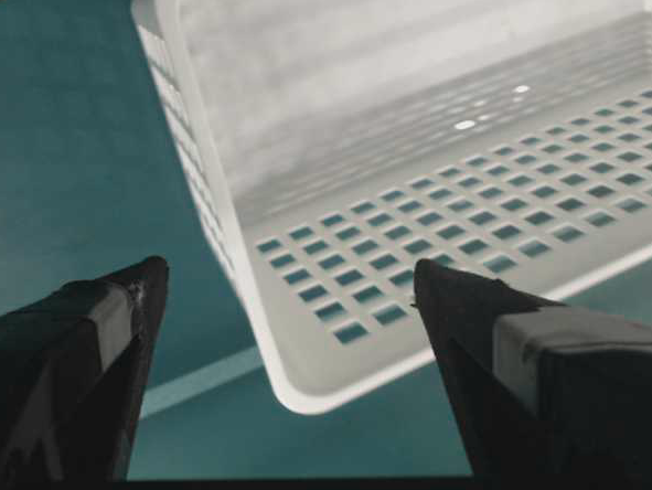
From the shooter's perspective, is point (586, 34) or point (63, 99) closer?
point (63, 99)

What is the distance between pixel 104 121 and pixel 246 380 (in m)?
0.145

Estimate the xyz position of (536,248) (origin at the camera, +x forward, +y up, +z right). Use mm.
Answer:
(277, -2, 83)

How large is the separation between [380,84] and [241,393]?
16.7cm

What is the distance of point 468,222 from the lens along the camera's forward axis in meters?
0.292

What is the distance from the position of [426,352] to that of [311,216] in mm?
117

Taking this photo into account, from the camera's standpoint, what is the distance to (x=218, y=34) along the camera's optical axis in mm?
295

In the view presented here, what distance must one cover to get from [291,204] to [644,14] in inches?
8.75

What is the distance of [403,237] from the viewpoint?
0.962 ft

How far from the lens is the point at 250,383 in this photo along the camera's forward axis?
0.355 meters

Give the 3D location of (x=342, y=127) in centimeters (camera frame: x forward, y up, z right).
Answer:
(33.1, 5.5, 0.8)

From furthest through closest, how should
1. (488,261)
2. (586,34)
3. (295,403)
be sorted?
(586,34)
(488,261)
(295,403)

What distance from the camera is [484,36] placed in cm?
34.7

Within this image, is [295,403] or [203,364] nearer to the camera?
[295,403]

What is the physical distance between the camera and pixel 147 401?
0.333m

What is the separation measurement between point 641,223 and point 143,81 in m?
0.205

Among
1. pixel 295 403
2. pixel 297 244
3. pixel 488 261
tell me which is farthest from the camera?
pixel 297 244

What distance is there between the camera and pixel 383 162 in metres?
0.345

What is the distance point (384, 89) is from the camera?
13.12 inches

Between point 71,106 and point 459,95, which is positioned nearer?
point 71,106

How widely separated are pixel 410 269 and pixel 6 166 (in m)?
0.166

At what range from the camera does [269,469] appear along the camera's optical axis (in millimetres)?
375

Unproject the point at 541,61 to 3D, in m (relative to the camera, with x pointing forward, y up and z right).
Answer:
(0.365, 0.095, 0.111)
